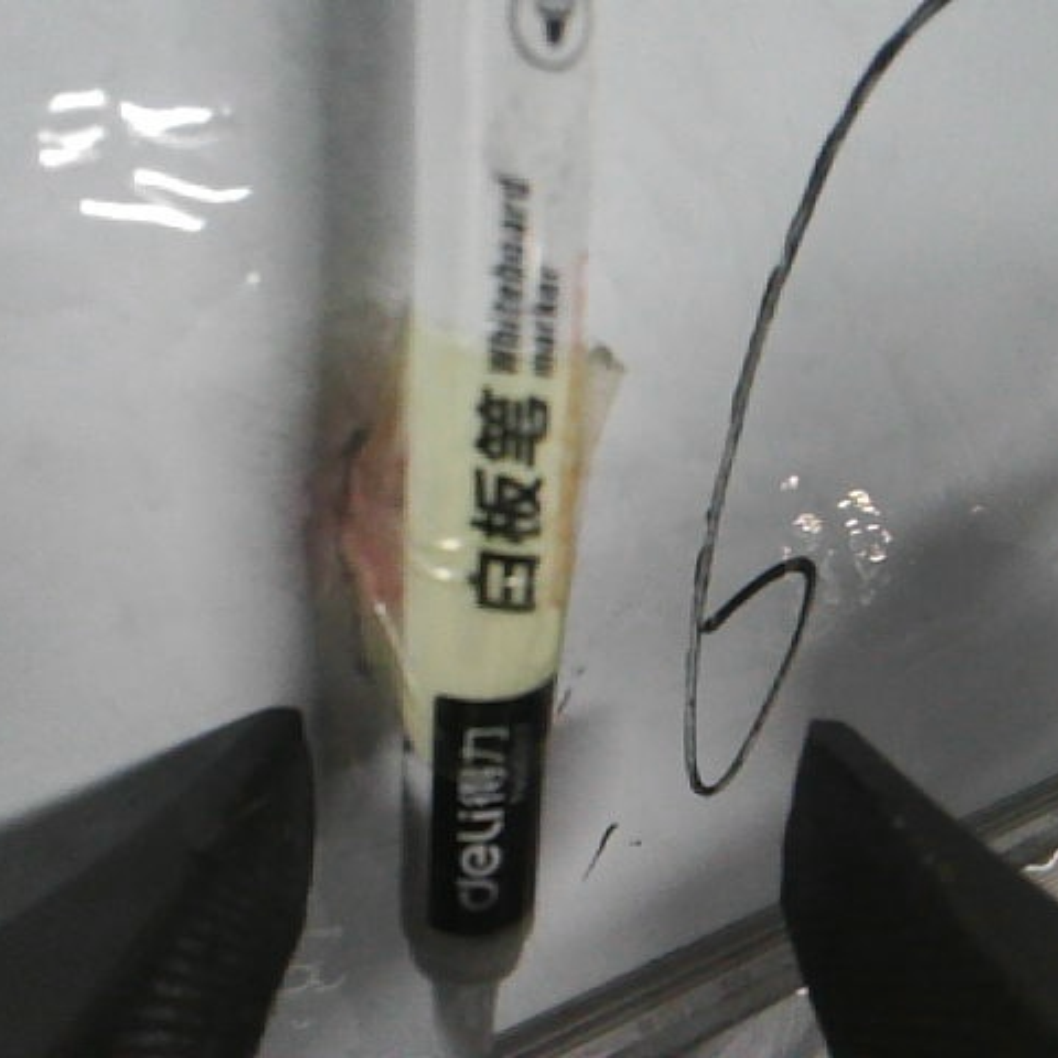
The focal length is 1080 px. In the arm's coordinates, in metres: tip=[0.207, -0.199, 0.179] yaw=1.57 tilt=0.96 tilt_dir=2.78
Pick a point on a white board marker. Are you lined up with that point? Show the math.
White board marker: pixel (486, 549)
Spot straight below the gripper: (547, 795)
Error right in the image: about -0.017 m
Error up in the image: about 0.018 m
Image right, in the arm's axes = (cos(yaw), sin(yaw)) = (cos(1.57), sin(1.57)) = (0.001, 1.000)
Image up, in the arm's axes = (-sin(yaw), cos(yaw)) = (-1.000, 0.001)
Move = error right * image right + error up * image up = -0.017 * (0.001, 1.000) + 0.018 * (-1.000, 0.001) = (-0.018, -0.017) m
Target = tip + move = (0.207, -0.199) + (-0.018, -0.017) = (0.189, -0.216) m
Distance to move = sqrt((-0.018)^2 + (-0.017)^2) = 0.025 m
Lined up (within 0.02 m)? 0.025 >= 0.02, so no
